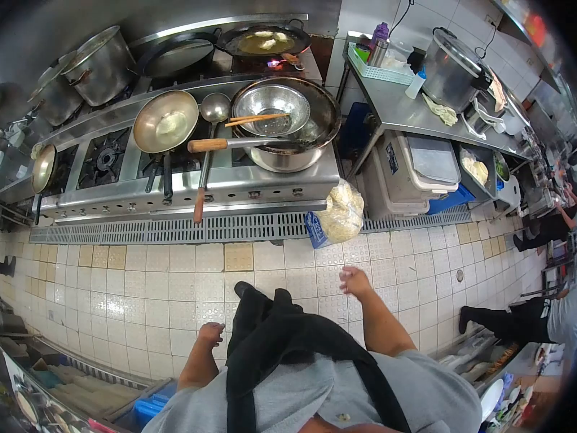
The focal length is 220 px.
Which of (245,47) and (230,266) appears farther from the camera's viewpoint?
(230,266)

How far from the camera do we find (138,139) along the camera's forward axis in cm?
67.2

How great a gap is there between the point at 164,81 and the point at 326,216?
998 mm

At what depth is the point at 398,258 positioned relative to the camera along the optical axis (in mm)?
1491

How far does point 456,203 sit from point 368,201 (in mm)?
976

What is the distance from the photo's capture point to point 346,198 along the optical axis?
1.07 metres

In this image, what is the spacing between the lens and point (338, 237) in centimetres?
108.8

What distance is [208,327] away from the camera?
0.57m

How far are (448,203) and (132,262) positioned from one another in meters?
2.68

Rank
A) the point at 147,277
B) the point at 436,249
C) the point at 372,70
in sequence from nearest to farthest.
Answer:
the point at 372,70, the point at 147,277, the point at 436,249

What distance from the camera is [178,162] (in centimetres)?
74.4

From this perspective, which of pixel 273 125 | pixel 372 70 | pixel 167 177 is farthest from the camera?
pixel 372 70

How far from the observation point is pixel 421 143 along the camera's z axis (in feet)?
3.39

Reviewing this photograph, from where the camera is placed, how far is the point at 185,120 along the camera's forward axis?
0.75 m

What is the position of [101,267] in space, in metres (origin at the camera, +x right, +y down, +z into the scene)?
(-1.466, 0.414, 1.260)

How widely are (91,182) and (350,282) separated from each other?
1.16 meters

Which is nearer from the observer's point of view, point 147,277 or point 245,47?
point 245,47

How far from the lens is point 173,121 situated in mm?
734

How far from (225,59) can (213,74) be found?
0.11m

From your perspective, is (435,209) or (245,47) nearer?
(245,47)

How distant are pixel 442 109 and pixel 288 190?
3.169ft

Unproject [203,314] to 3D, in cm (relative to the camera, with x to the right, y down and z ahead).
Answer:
(-54.8, 64.8, 128.3)

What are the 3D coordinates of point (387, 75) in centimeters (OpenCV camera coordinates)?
(53.1, -71.6, 88.8)
